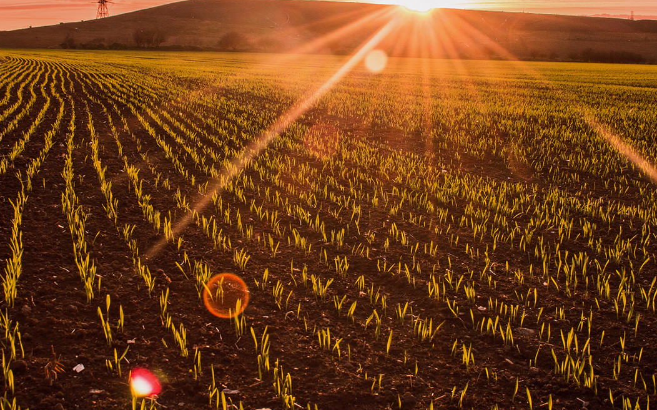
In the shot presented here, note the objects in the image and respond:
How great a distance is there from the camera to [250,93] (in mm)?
23106

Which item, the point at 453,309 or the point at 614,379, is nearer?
the point at 614,379

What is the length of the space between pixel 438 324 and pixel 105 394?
2335mm

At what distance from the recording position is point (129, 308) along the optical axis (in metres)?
4.22

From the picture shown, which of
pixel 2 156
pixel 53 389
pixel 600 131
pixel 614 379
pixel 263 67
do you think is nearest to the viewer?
pixel 53 389

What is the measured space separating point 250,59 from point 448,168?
182 ft

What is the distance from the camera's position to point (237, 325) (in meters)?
4.06

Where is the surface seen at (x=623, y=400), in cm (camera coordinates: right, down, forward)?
(164, 109, 348)

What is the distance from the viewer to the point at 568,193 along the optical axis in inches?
350

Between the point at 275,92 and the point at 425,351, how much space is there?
822 inches

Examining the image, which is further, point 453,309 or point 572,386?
point 453,309

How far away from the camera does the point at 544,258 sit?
5.81m

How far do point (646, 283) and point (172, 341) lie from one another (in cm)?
414

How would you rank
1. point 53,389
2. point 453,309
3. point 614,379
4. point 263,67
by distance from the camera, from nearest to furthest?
point 53,389 < point 614,379 < point 453,309 < point 263,67

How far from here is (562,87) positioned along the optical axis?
3090cm

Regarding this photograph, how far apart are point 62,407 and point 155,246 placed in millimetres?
2639

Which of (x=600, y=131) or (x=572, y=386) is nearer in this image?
(x=572, y=386)

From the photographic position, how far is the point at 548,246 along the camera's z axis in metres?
6.34

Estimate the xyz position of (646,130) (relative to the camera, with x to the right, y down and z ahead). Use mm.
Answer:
(8029, -1900, 15674)

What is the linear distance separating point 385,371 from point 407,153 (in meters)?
8.20

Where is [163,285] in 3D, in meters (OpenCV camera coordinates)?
(-1.32, 0.64, 4.66)

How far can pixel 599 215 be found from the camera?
7613 mm

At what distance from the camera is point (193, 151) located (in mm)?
9956
